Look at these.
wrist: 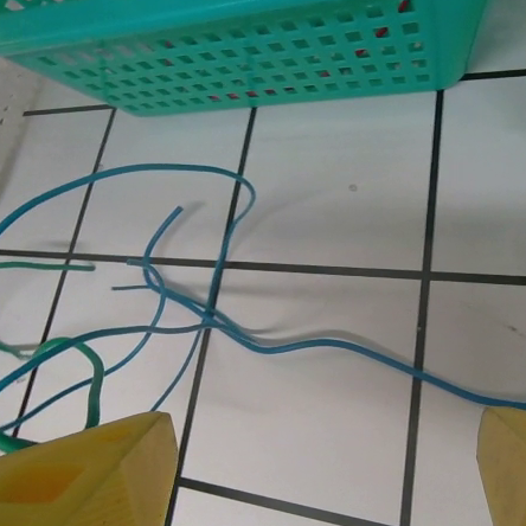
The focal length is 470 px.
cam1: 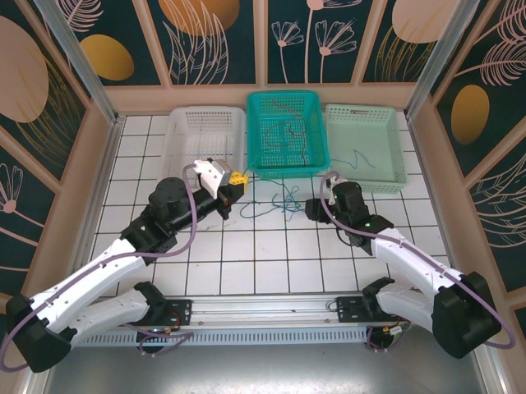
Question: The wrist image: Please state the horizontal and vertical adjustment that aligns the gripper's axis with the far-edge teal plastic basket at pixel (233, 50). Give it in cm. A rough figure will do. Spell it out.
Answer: four centimetres to the left, six centimetres up

